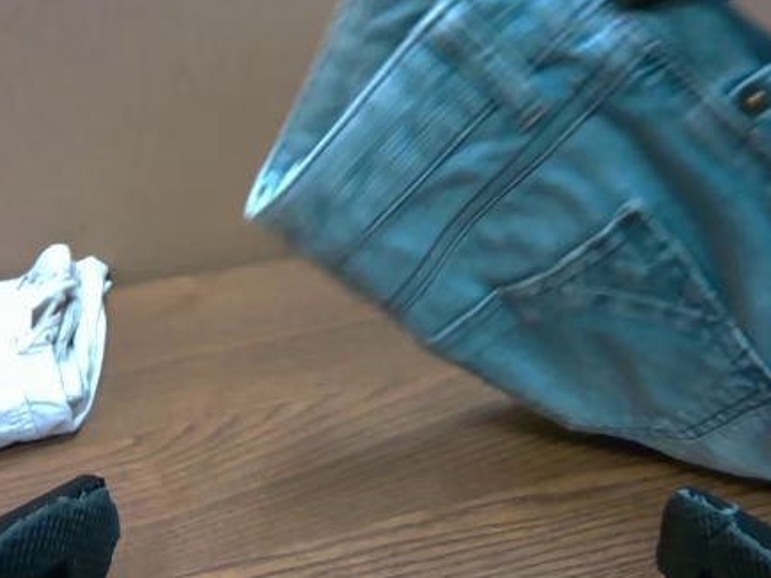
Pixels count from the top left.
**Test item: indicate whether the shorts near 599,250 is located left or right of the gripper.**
right

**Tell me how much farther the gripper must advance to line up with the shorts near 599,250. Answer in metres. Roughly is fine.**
0.15 m

